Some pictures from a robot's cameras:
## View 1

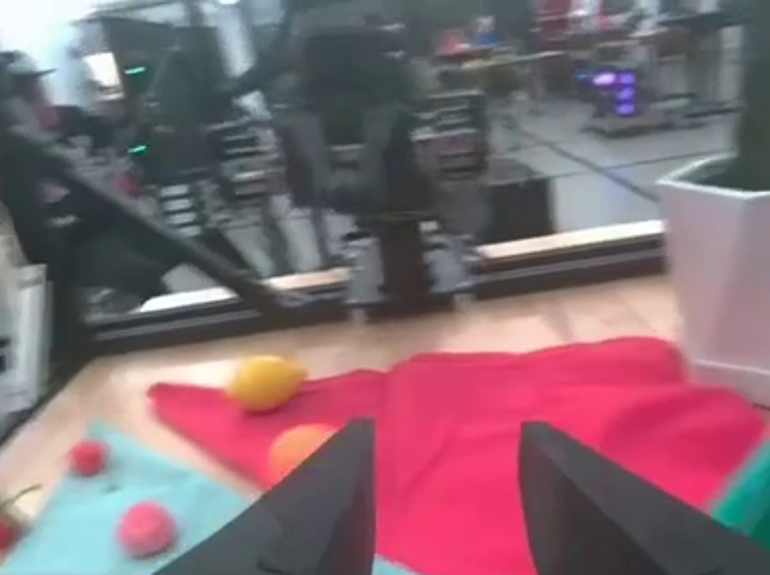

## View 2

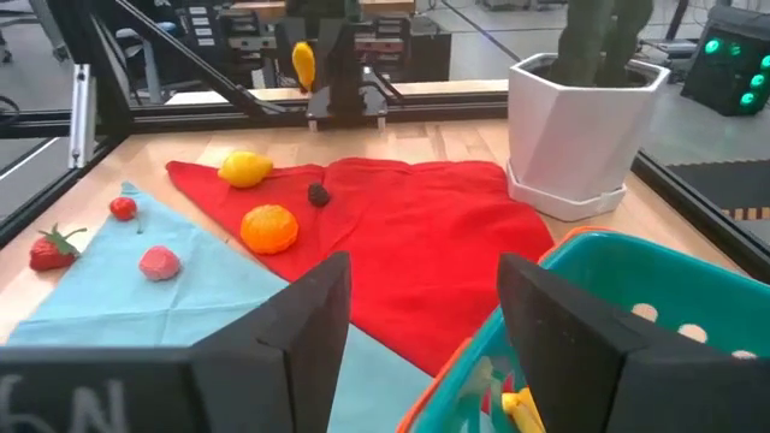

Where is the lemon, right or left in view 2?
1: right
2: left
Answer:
2
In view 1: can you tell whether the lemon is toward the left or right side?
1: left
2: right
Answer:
1
